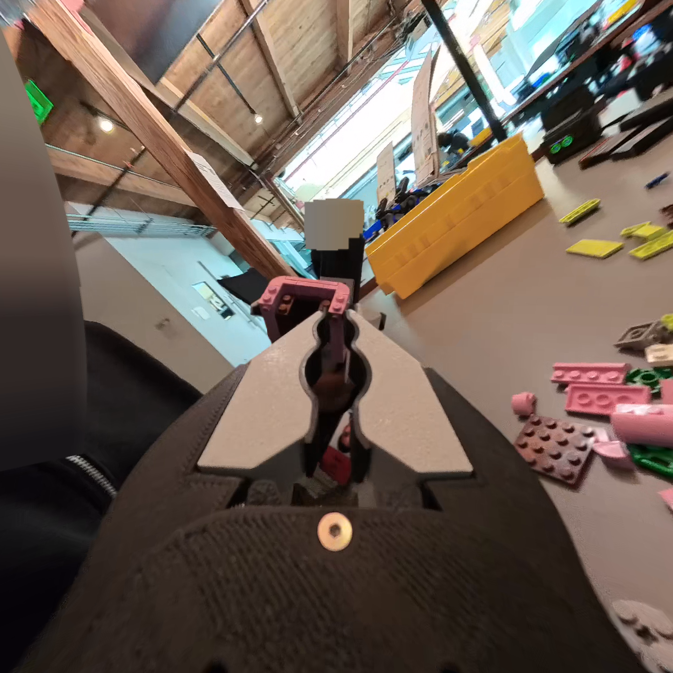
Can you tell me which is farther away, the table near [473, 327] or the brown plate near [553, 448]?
The table
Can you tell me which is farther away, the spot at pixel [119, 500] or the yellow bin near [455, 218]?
The yellow bin near [455, 218]
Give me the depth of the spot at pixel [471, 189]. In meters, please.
0.432 m
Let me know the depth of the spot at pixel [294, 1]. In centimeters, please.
339.7 cm
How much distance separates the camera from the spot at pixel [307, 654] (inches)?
1.5 in
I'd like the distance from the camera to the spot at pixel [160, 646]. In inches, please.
1.5 in
